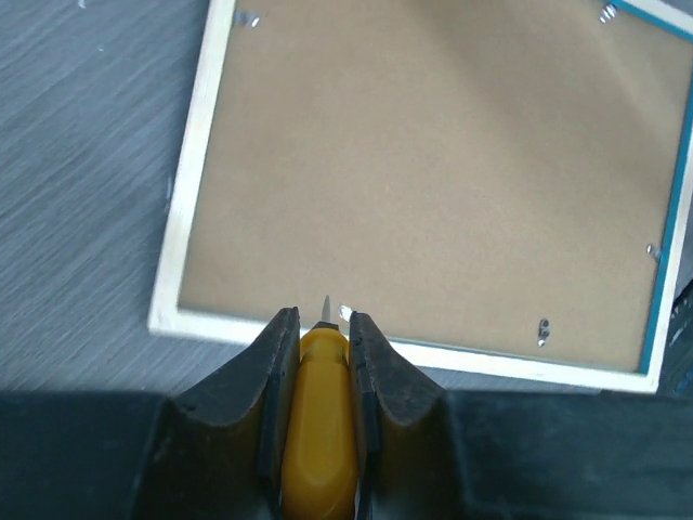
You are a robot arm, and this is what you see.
Pixel x=672, y=44 is at a depth of 439 mm.
Pixel x=672, y=44 and pixel x=83, y=34 are 491 mm apart.
Judging by eye, pixel x=83, y=34 is 276 mm from the camera.
Pixel x=585, y=216 appears at a camera distance of 404 mm.
With pixel x=358, y=389 set to zero depth, pixel x=597, y=382 sits at 335 mm.
The depth at pixel x=182, y=468 is 30 mm.
The estimated depth of pixel x=387, y=53 from the camera is 335 mm.
The direct distance between pixel x=585, y=216 and pixel x=182, y=468 works out to 433 mm.
